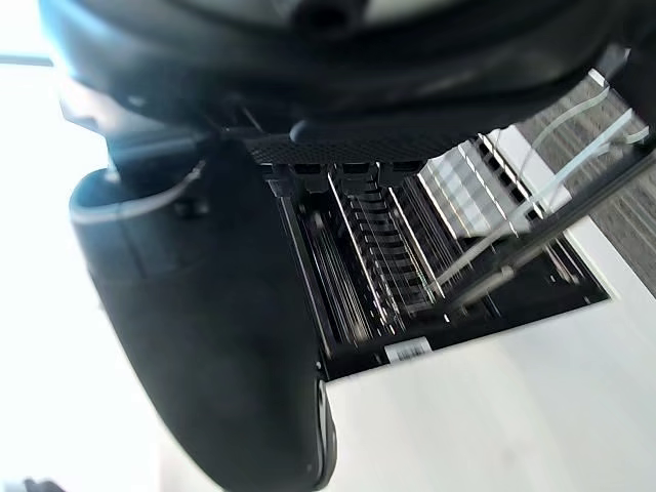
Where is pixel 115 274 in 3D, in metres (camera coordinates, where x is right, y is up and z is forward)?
(-0.034, -0.004, 0.049)

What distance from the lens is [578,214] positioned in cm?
21.6

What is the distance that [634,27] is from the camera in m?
0.06

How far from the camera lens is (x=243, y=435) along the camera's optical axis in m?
0.07

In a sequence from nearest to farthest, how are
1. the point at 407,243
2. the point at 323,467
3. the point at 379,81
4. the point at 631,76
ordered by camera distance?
the point at 379,81, the point at 323,467, the point at 631,76, the point at 407,243

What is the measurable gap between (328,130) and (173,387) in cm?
5.7

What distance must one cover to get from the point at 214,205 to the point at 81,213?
1.9 cm

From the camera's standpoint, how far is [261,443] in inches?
2.75

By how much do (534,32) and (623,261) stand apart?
2.354ft

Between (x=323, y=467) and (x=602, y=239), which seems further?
(x=602, y=239)

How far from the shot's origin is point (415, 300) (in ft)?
1.26

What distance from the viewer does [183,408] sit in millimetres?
61

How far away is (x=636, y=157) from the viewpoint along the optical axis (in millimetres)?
181

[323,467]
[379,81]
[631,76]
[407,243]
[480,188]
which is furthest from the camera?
[480,188]

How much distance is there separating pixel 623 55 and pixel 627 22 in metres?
0.08

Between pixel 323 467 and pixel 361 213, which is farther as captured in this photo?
pixel 361 213

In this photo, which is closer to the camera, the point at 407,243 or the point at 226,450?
the point at 226,450

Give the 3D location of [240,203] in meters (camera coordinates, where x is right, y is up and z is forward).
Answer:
(-0.017, 0.009, 0.057)

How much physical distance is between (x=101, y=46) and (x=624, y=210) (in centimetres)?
77.3

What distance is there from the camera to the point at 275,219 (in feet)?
0.21

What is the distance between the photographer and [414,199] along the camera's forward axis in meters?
0.48

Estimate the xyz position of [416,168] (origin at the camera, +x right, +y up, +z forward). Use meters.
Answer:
(0.027, 0.027, 0.099)

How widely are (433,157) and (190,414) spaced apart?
0.08 meters
